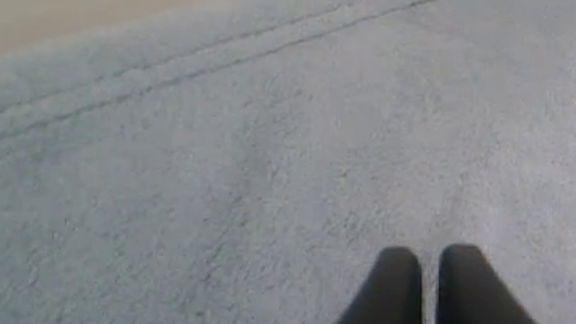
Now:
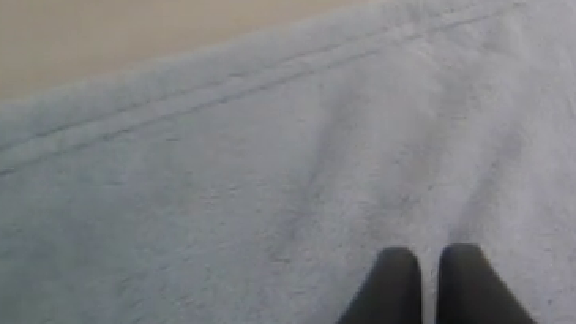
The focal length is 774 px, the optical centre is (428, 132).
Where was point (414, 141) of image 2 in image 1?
[370, 147]
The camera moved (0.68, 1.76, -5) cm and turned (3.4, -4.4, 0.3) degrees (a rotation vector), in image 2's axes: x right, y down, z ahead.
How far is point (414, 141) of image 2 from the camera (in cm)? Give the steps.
Match in image 1: (370, 147)
Lens distortion: small
With the camera's turn undone = (370, 147) rotated by (-3.4, 4.4, -0.3) degrees = (430, 193)
Parallax in y = 193 − 141 = 52 px
Pixels from centre = 193 − 132 = 61 px
Depth = (focal length × move down − pixels from centre × move ahead) / parallax = (774 × 1.76 − 61 × (-5)) / 52 = (1362.24 − (-305)) / 52 = 1667.24 / 52 = 32.1 cm
